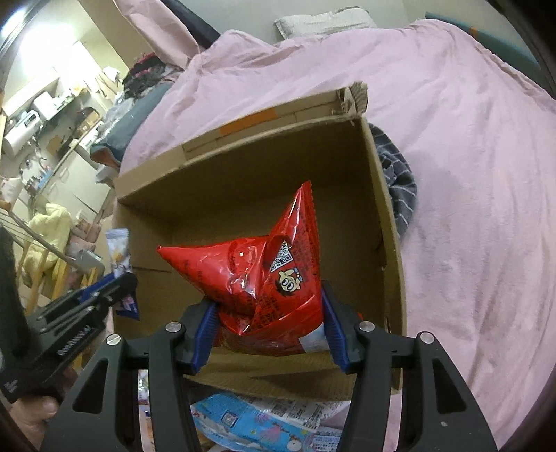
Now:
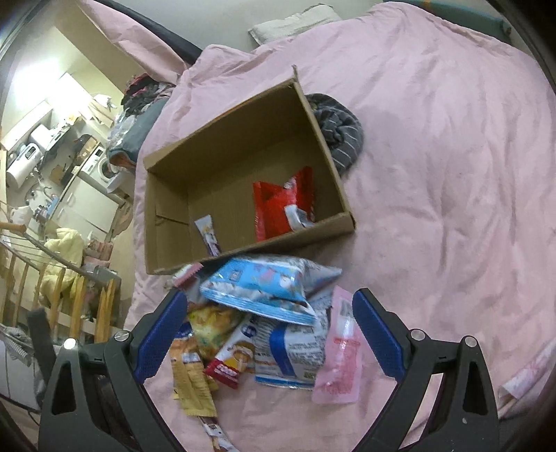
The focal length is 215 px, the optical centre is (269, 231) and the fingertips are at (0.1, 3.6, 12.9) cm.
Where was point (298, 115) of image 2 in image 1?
[352, 160]
